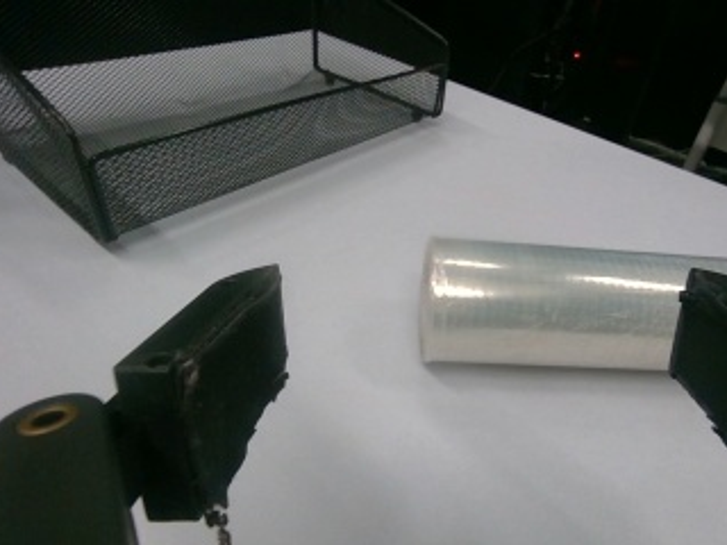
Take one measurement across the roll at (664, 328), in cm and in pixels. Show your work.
Real span ≈ 5.6 cm
Edge pixels: (663, 371), (668, 256)
Apparent span = √((668 − 663)² + (371 − 256)²) = 115 px
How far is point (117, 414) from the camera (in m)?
0.066
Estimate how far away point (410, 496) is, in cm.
19.0
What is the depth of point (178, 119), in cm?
41.9
